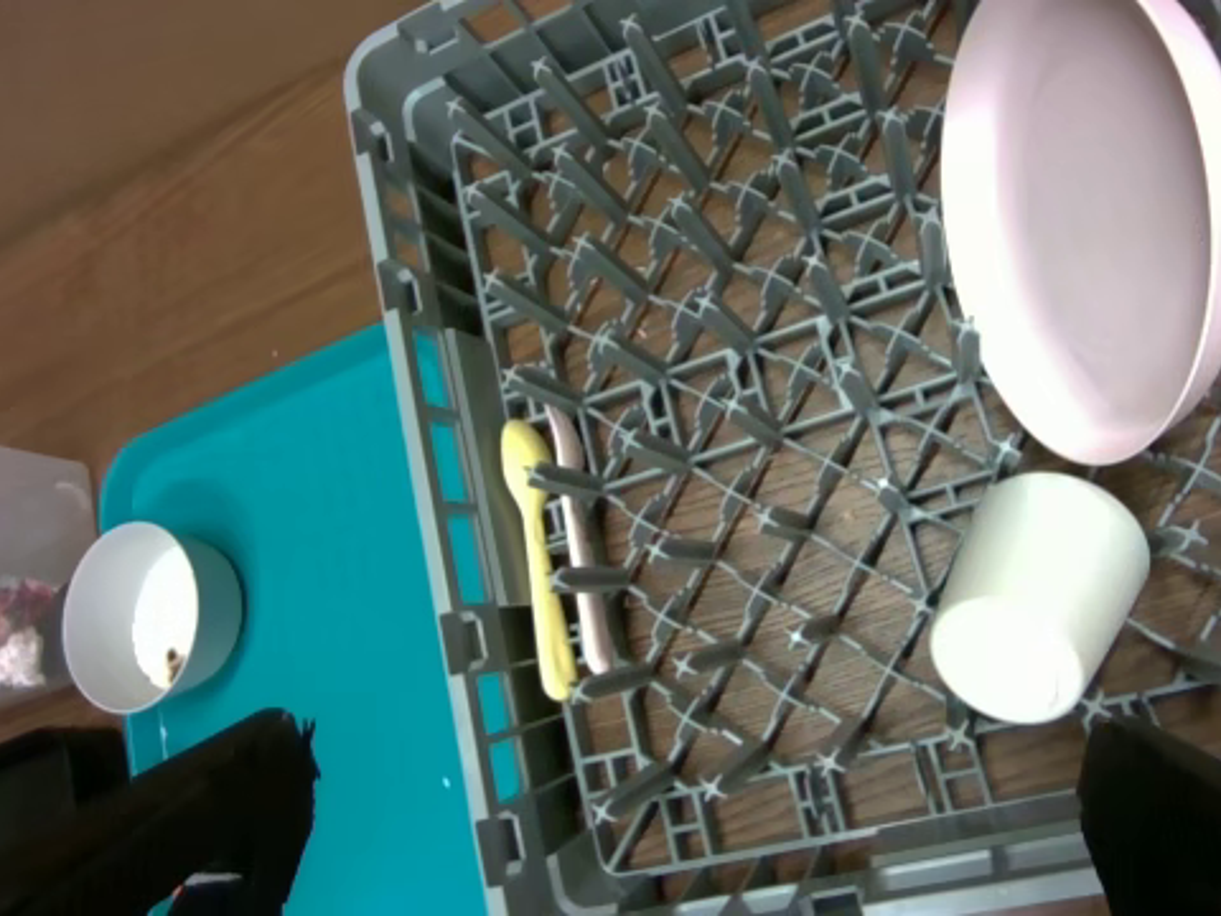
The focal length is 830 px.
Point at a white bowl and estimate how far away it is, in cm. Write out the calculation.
Location: (146, 561)
Edges: (69, 584), (222, 660)
Apparent span = √((222 - 69)² + (660 - 584)²) = 171 px
Physical span ≈ 11.6 cm
Depth = focal length · physical span / apparent span = 830 · 11.6 / 171 = 56.3 cm
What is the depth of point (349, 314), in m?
0.569
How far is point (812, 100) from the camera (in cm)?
46.4
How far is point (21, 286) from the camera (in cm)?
68.4
